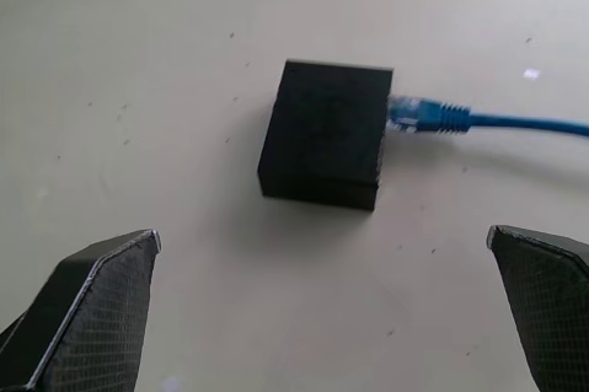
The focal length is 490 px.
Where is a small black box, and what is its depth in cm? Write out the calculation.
Location: (325, 134)
Endpoints: (314, 202), (333, 66)
Size in the image = sqrt((333 - 314)^2 + (202 - 66)^2) = 137 px
Real size ≈ 5.1 cm
Distance from the camera = focal length * real size / size in the image = 490 * 5.1 / 137 = 18.2 cm
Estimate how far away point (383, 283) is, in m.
0.153
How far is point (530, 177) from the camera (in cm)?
16.8
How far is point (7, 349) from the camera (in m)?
0.061
